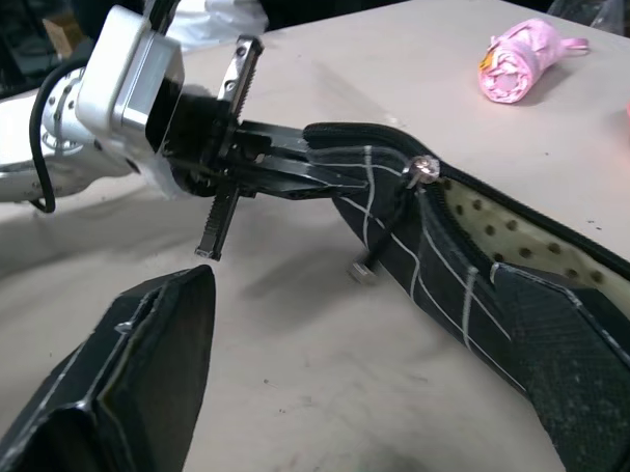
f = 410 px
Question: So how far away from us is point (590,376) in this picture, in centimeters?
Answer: ~6.7 centimeters

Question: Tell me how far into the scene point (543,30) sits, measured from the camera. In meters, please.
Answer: ~0.415 meters

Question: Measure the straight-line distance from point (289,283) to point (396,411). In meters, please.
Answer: ~0.100 meters

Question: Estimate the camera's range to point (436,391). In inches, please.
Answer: ~8.1 inches

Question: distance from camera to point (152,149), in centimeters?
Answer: ~17.9 centimeters

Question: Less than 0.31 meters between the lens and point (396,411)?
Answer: Yes

